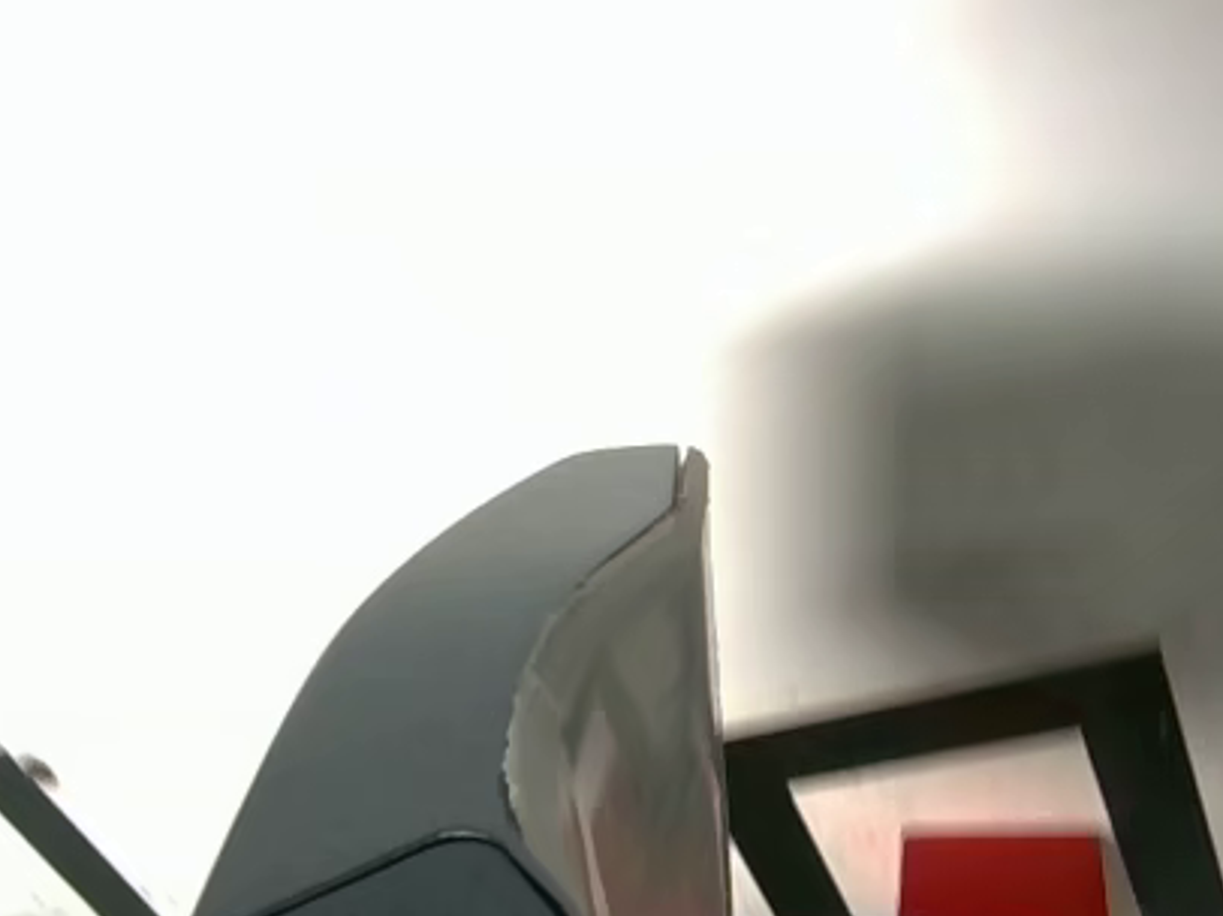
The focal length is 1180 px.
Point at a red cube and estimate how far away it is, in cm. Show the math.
Pixel: (1007, 893)
Endpoints: (902, 889), (1106, 899)
Apparent size = sqrt((1106 - 902)^2 + (899 - 889)^2) = 204 px
True size ≈ 4.1 cm
Depth = focal length * true size / apparent size = 1180 * 4.1 / 204 = 23.7 cm
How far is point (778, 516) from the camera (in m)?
0.213
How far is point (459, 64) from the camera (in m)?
0.179
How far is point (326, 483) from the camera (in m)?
0.228
